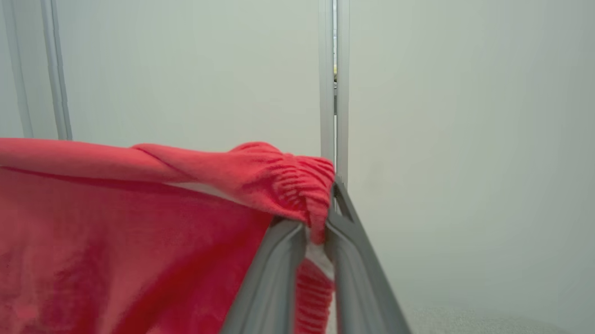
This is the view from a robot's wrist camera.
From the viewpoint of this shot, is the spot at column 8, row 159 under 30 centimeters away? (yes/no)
Yes.
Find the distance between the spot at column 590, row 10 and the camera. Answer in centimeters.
Estimated at 29.7 centimeters.
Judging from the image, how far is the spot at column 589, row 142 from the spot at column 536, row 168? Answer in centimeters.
Straight line: 6.9 centimeters.
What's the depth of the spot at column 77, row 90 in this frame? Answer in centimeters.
Estimated at 65.7 centimeters.
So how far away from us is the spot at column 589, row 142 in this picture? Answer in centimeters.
I'd say 33.3 centimeters.
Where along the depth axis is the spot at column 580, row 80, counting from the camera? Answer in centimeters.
31.8 centimeters from the camera.
